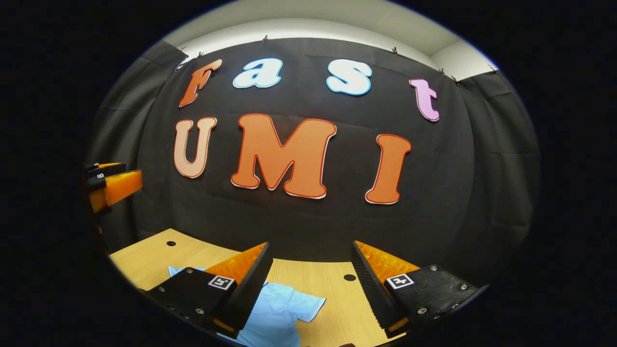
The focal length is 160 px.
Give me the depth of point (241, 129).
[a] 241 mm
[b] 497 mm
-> [b] 497 mm
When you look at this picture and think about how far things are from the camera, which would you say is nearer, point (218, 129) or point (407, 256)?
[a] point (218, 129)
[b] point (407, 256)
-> [a] point (218, 129)
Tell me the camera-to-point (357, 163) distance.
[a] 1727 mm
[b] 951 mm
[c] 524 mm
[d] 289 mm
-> [c] 524 mm
